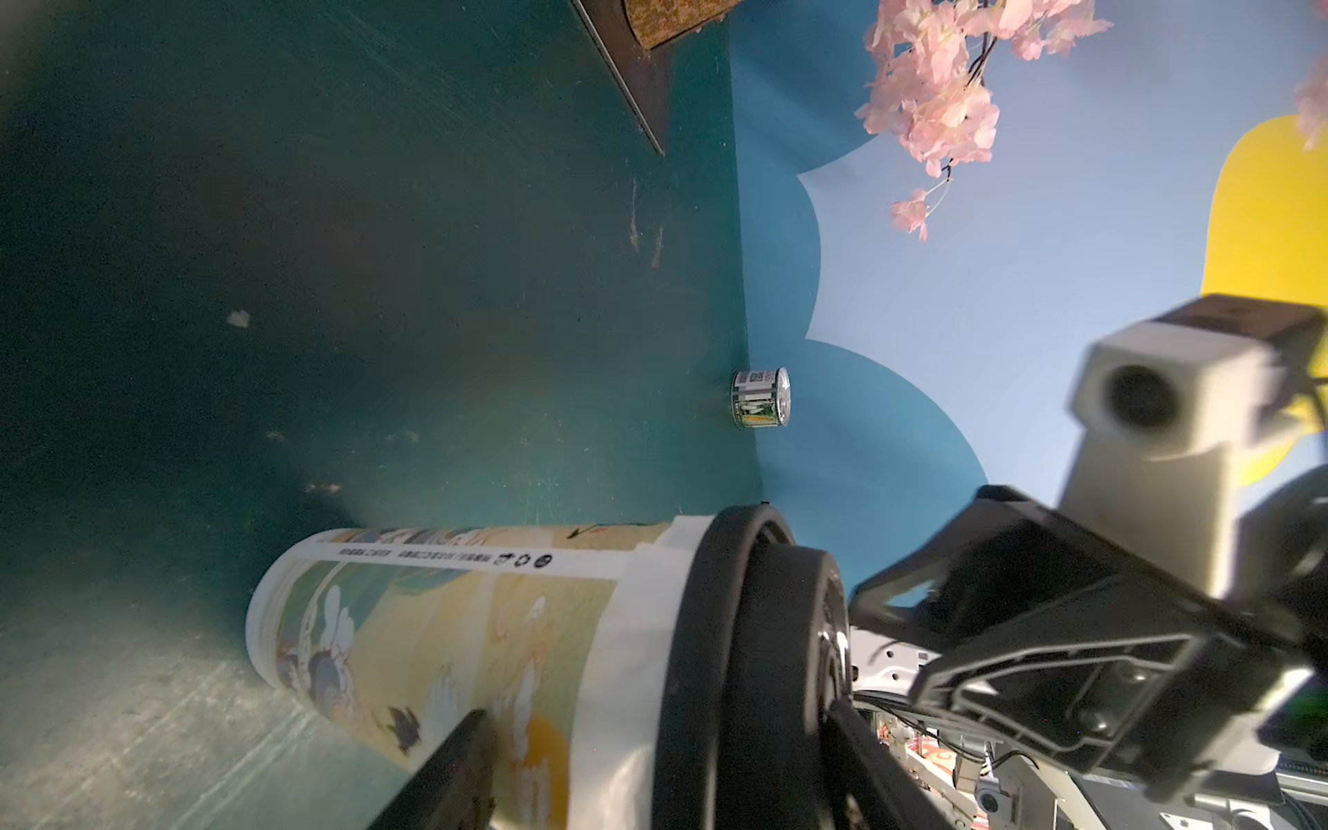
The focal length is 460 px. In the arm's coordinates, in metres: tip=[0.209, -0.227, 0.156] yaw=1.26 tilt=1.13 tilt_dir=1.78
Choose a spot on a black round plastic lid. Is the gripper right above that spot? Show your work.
Black round plastic lid: at (726, 645)
Spot straight below the gripper: (294, 585)
Offset right in the picture ≈ -0.008 m (as if seen from straight overhead; perspective puts the point's pixel right of the landing spot)
Offset up in the picture ≈ 0.016 m (as if seen from straight overhead; perspective puts the point's pixel below the landing spot)
Picture right, in the arm's axes = (cos(yaw), sin(yaw)) = (cos(1.26), sin(1.26)) = (0.306, 0.952)
Picture up, in the arm's axes = (-sin(yaw), cos(yaw)) = (-0.952, 0.306)
Move = offset right × picture right + offset up × picture up = -0.008 × (0.306, 0.952) + 0.016 × (-0.952, 0.306) = (-0.018, -0.003) m
Target = tip + move = (0.209, -0.227) + (-0.018, -0.003) = (0.191, -0.230) m
Length of the move = √((-0.018)² + (-0.003)²) = 0.018 m
Lined up (within 0.02 m)? 0.018 < 0.02, so yes
